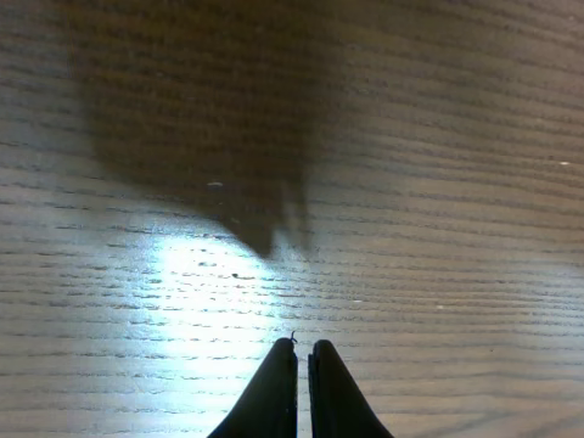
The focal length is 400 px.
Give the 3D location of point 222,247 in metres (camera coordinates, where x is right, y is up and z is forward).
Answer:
(-0.018, -0.008, 0.104)

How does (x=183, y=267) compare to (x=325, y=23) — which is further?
(x=183, y=267)

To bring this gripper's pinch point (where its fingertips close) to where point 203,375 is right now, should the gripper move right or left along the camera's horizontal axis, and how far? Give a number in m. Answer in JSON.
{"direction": "left", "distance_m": 0.029}

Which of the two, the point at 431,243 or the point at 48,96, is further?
the point at 431,243

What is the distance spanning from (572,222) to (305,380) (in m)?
0.103

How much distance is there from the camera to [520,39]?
3.72 inches

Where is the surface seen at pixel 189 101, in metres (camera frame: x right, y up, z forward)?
(-0.022, 0.025, 0.086)

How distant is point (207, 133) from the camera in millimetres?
90

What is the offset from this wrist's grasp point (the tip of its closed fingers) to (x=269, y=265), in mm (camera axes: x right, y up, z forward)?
(-8, 21, 15)

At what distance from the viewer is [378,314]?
0.127m

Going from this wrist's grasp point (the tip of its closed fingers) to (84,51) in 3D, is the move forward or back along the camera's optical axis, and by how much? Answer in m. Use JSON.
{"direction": "back", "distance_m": 0.017}

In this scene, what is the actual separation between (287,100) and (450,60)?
0.134 ft

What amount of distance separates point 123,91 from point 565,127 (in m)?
0.115

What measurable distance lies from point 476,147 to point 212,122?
0.070 m

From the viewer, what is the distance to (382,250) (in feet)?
0.379

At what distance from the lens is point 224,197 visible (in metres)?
0.098

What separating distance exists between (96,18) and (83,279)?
0.061 m

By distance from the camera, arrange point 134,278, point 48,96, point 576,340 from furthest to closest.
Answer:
point 576,340
point 134,278
point 48,96

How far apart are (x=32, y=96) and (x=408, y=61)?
81mm

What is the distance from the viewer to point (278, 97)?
0.090 meters

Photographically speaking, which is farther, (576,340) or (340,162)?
(576,340)

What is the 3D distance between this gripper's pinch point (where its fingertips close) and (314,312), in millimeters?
27

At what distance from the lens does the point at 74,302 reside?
0.338 feet

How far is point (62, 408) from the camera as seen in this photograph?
0.118 meters

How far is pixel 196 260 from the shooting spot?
0.343ft

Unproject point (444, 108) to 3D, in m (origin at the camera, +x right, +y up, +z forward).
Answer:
(0.039, 0.028, 0.099)

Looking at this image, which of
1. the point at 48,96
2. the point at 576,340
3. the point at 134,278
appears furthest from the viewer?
the point at 576,340
